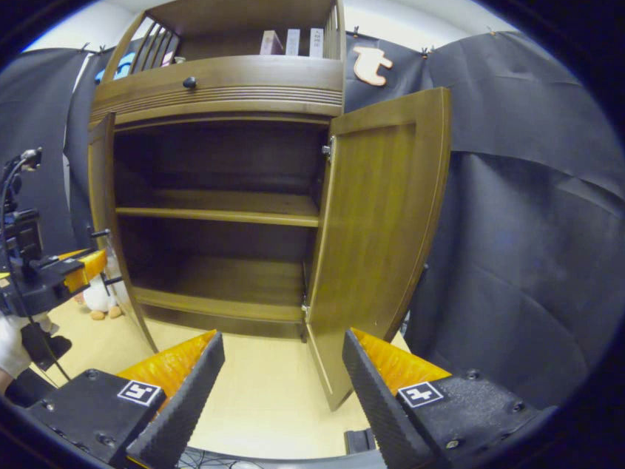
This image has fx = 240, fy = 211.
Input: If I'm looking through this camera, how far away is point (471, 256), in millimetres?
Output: Depth: 699 millimetres.
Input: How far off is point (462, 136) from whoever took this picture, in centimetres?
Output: Around 70.1 centimetres.
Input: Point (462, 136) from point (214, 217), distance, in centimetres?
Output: About 91.5 centimetres, straight-line.
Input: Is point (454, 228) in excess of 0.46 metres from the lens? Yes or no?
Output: yes
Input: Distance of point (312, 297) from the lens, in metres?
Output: Around 0.513 metres.
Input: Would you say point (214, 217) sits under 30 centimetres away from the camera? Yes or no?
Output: no
